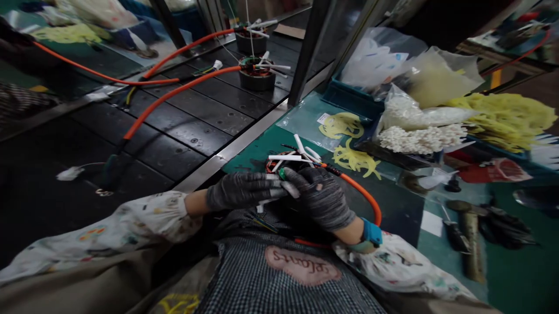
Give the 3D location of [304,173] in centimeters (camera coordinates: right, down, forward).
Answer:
(4.5, 3.6, 23.1)

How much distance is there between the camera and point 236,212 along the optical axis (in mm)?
416

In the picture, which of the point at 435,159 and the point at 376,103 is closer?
the point at 435,159

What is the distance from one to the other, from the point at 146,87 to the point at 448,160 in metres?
0.981

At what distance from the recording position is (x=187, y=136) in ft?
1.237

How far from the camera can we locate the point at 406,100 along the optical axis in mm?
280

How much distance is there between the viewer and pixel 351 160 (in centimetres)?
38.9

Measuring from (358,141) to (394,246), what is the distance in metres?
0.329

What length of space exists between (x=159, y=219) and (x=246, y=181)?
0.500ft

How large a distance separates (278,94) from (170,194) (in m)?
0.572

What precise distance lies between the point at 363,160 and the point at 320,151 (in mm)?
127

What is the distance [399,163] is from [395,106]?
8.80 inches

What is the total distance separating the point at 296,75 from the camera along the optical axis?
0.344 m

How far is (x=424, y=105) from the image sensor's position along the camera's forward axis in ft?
1.121

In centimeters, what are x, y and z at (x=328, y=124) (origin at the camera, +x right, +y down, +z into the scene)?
(16.2, -14.1, 43.7)

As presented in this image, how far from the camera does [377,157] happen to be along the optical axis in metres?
0.396

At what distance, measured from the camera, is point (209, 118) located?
40.4cm

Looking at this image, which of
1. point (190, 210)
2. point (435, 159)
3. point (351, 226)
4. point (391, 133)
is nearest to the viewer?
point (351, 226)

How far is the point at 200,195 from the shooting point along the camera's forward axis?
0.254 m

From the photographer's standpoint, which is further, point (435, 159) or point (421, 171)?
point (421, 171)

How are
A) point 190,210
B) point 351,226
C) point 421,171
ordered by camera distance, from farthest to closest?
point 421,171, point 190,210, point 351,226

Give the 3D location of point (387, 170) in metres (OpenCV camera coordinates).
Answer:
(0.318, 0.050, 0.394)

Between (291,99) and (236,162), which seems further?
(291,99)
